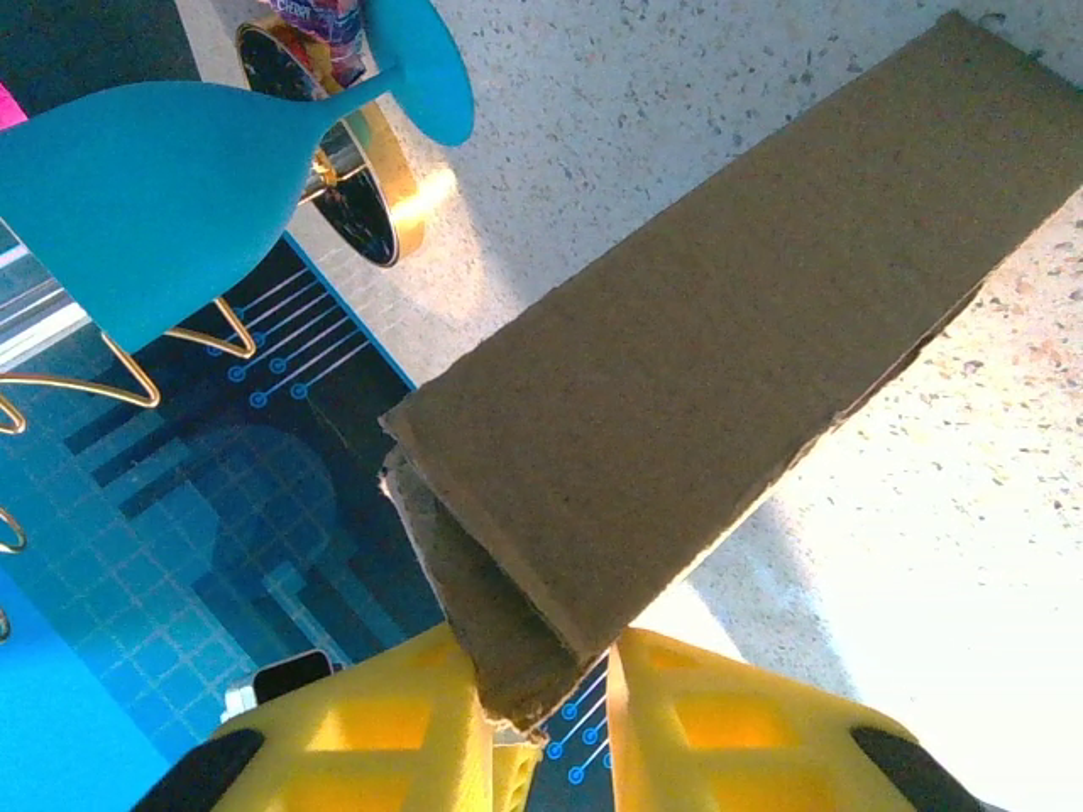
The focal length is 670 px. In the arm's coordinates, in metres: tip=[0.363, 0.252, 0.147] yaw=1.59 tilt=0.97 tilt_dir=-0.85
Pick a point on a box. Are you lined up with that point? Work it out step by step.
Box: pixel (711, 373)
Spot straight below the gripper: (1031, 200)
Gap right in the picture ≈ -0.009 m
Gap up in the picture ≈ 0.025 m (as if seen from straight overhead; perspective puts the point's pixel below the landing spot)
Picture right, in the arm's axes = (cos(yaw), sin(yaw)) = (cos(1.59), sin(1.59)) = (-0.019, 1.000)
Picture up, in the arm's axes = (-sin(yaw), cos(yaw)) = (-1.000, -0.019)
Move = gap right * picture right + gap up * picture up = -0.009 * (-0.019, 1.000) + 0.025 * (-1.000, -0.019) = (-0.025, -0.009) m
Target = tip + move = (0.363, 0.252) + (-0.025, -0.009) = (0.338, 0.243) m
Length of the move = sqrt((-0.025)^2 + (-0.009)^2) = 0.027 m
Lined up (within 0.02 m)? 0.027 >= 0.02, so no
